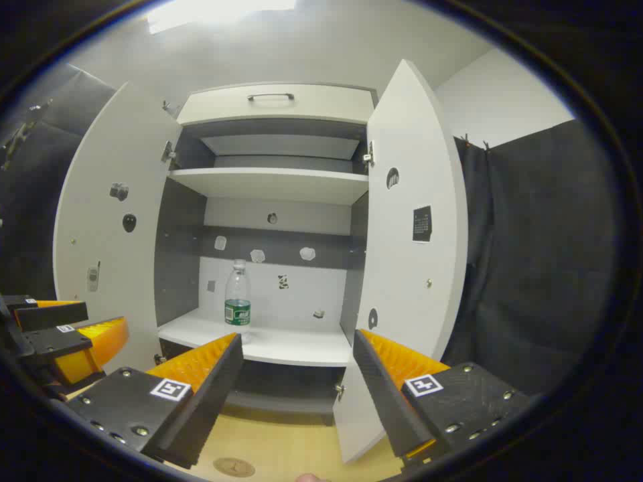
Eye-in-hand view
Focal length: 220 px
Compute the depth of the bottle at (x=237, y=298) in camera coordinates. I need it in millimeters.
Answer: around 438 mm
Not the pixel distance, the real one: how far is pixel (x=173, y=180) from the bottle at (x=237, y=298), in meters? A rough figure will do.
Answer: around 0.38 m
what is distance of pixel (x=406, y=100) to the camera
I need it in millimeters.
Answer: around 226 mm
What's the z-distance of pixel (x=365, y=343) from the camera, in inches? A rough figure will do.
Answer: around 5 in
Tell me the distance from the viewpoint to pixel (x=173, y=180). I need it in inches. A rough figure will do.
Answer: around 17 in
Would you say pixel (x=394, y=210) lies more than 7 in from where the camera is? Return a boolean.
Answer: true
